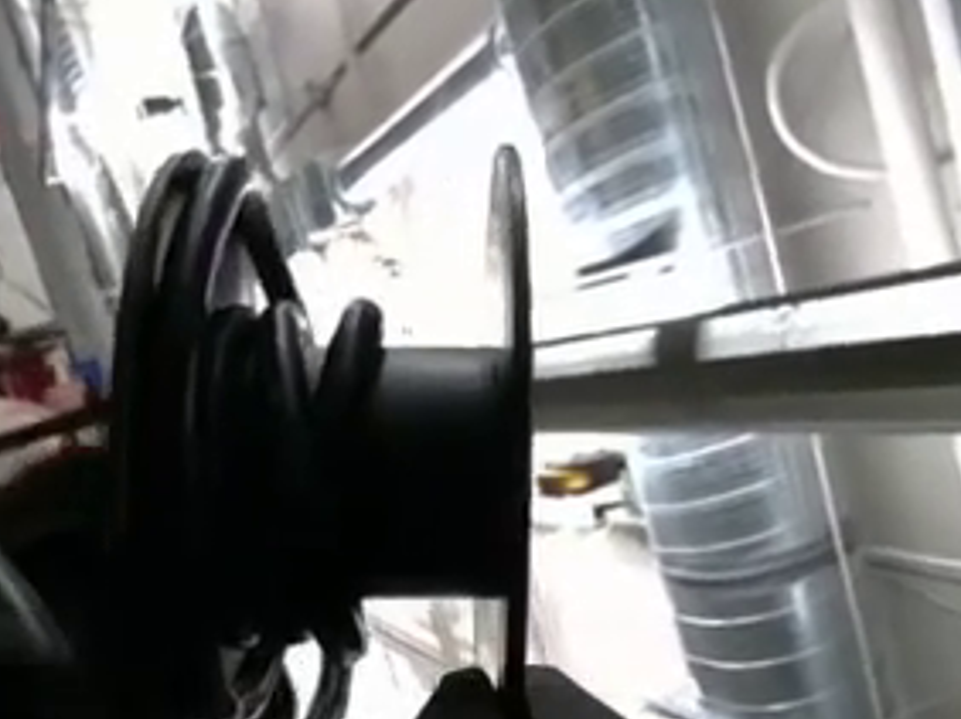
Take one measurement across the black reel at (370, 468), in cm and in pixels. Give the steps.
Actual span: about 4.3 cm
Edge pixels: (114, 468), (529, 468)
Span in pixels = 529 - 114 = 415 px
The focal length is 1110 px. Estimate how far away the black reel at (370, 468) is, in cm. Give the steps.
Distance from the camera = focal length * actual span / span in pixels = 1110 * 4.3 / 415 = 11.5 cm
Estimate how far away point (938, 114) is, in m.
2.245
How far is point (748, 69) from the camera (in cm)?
261.2
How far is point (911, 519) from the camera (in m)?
2.788
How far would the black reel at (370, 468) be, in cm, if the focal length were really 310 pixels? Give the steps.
Distance from the camera = focal length * actual span / span in pixels = 310 * 4.3 / 415 = 3.2 cm
